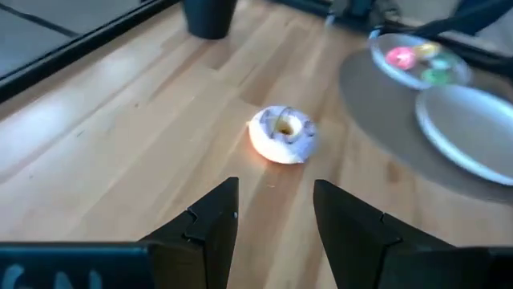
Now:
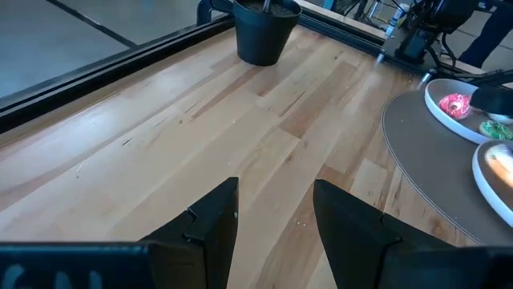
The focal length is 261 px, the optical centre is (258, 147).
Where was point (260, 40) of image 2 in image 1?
[208, 12]
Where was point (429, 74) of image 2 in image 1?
[375, 31]
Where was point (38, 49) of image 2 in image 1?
out of view
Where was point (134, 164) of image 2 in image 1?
[94, 153]
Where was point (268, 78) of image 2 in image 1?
[221, 51]
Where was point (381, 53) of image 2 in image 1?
[329, 14]
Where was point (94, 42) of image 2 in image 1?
[25, 34]
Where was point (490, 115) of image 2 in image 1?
[430, 63]
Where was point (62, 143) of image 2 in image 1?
[9, 143]
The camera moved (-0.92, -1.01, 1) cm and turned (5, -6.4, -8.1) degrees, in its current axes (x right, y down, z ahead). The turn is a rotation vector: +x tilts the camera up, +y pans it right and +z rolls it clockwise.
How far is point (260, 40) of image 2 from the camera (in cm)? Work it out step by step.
Same point in image 1: (208, 12)
Lens distortion: small
With the camera's turn undone = (208, 12) rotated by (-5, 6.4, 8.1) degrees = (256, 38)
Disparity in x = 256 - 260 = -4 px, too small to triangulate
Depth ≈ 45.8 cm
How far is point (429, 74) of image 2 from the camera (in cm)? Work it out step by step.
Same point in image 1: (375, 31)
Lens distortion: small
With the camera's turn undone = (375, 31) rotated by (-5, 6.4, 8.1) degrees = (422, 71)
Disparity in x = 422 - 429 = -7 px, too small to triangulate
Depth ≈ 58.1 cm
